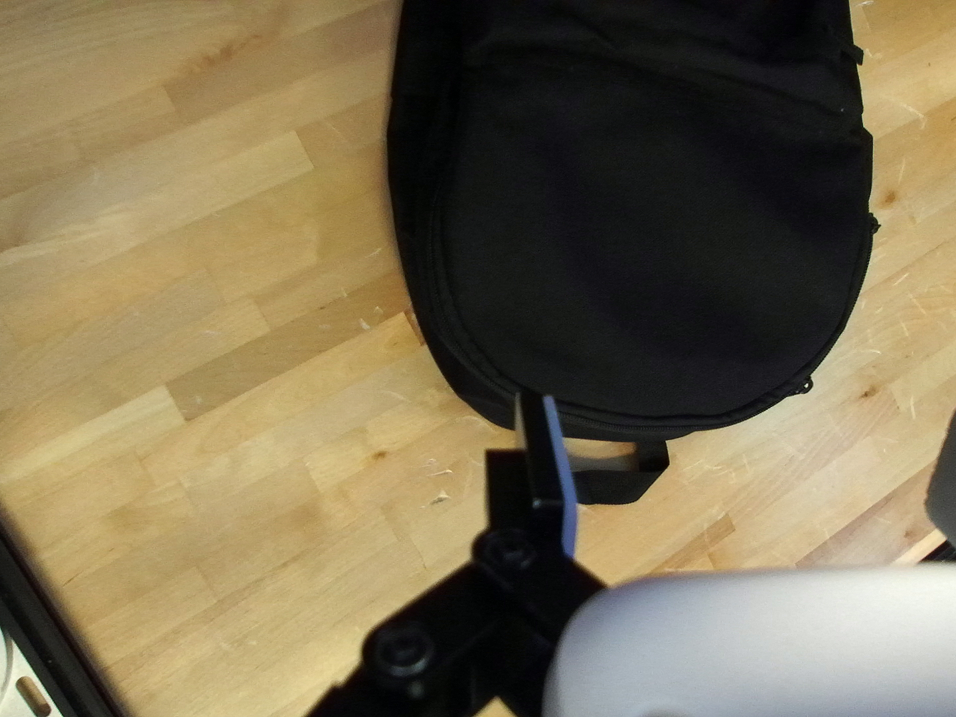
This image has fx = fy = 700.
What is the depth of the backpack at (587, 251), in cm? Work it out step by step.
Actual size ≈ 30.9 cm
Endpoints: (399, 251), (870, 251)
Size in the image = 870 - 399 = 471 px
Depth = focal length × actual size / size in the image = 700 × 30.9 / 471 = 45.9 cm
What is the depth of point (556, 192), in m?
0.416
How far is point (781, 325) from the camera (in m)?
0.440
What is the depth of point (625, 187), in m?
0.425
